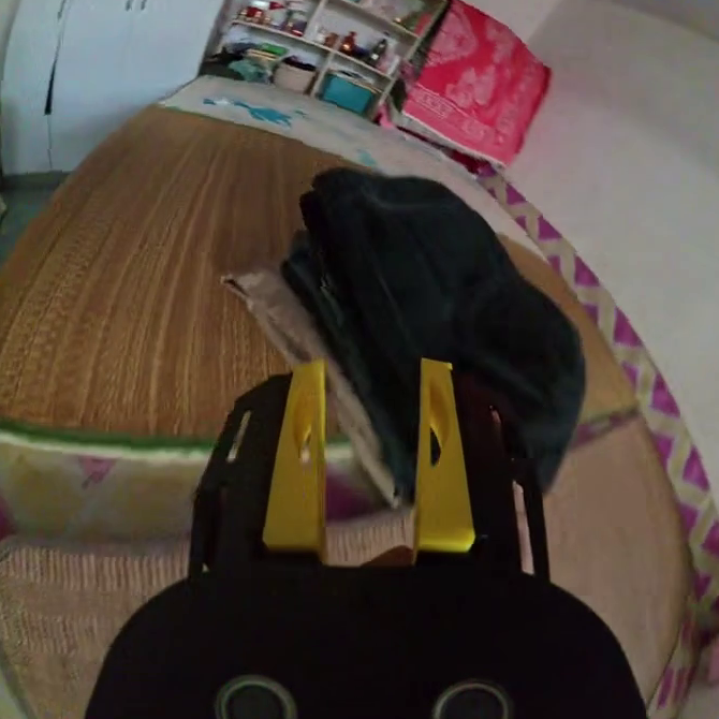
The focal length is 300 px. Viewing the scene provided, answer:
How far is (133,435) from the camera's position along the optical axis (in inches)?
9.31

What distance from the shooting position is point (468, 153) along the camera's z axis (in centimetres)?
176.9

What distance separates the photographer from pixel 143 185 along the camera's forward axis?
1.377 ft

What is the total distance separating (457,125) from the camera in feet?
5.275

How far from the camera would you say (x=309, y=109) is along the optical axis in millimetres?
1228

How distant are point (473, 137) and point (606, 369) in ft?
5.618

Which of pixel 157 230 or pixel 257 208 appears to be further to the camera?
pixel 257 208

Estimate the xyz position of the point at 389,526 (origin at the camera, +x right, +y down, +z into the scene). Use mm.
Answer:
(31, 184, 307)

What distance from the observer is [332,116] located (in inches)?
51.74

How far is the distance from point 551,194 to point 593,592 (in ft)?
6.822

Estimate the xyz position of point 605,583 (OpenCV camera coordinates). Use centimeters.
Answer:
(50.9, 46.8, 39.8)

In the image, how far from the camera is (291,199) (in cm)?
59.0

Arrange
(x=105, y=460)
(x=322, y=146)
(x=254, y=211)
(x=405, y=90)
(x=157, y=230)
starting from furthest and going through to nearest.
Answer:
(x=405, y=90), (x=322, y=146), (x=254, y=211), (x=157, y=230), (x=105, y=460)

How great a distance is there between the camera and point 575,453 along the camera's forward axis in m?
0.571

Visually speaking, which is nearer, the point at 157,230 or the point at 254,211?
the point at 157,230

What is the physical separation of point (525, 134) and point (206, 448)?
2570mm

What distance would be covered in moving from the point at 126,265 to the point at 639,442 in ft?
5.108

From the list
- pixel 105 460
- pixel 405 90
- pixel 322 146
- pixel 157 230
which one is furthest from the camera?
pixel 405 90

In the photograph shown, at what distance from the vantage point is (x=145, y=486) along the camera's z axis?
0.723ft

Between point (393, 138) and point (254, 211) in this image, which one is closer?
point (254, 211)

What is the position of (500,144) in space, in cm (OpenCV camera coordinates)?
(98.1, -153.1, 170.5)

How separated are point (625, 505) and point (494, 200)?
1990 millimetres

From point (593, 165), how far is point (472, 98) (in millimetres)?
884
